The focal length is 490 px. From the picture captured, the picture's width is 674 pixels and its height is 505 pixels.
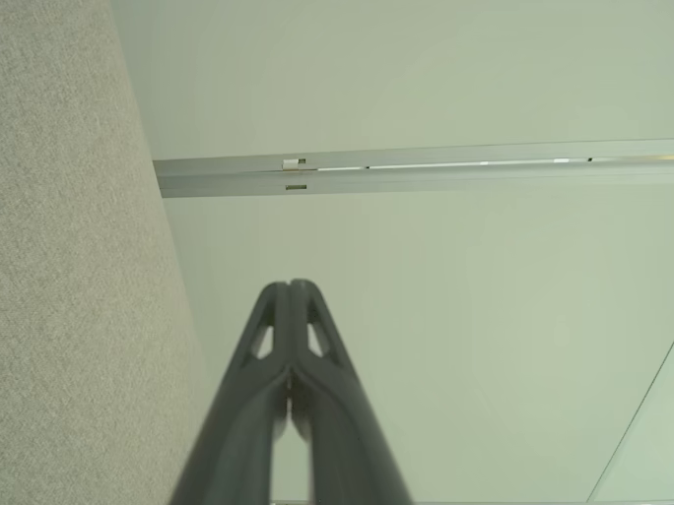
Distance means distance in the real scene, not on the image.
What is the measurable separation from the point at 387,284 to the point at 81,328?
2.069 feet

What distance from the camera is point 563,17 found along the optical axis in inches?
25.19

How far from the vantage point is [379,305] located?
0.871 metres

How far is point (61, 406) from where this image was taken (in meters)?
0.238

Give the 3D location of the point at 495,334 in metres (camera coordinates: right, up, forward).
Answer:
(0.276, -0.146, 0.894)

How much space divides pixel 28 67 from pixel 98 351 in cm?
16.7

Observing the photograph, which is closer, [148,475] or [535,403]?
[148,475]

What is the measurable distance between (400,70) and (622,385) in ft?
2.366

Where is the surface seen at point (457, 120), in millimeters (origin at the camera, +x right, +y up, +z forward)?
(168, 187, 720)

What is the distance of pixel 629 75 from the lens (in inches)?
26.54

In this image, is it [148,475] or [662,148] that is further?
[662,148]

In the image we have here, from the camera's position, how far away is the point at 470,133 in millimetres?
731

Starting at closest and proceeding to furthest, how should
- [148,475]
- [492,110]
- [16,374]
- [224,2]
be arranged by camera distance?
1. [16,374]
2. [148,475]
3. [224,2]
4. [492,110]

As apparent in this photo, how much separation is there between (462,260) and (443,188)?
13.3 cm

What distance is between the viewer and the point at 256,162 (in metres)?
0.747

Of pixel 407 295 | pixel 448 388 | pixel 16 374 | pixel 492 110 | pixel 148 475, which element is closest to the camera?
pixel 16 374

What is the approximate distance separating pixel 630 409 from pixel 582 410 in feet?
0.287

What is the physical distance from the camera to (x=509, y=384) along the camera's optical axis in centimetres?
95.6

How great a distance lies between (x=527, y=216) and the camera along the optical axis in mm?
771

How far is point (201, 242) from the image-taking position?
2.659 feet

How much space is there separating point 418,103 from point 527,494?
96.4 cm

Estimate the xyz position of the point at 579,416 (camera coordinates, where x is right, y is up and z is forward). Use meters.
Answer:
(0.486, -0.333, 1.025)

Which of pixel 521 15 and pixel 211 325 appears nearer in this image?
pixel 521 15
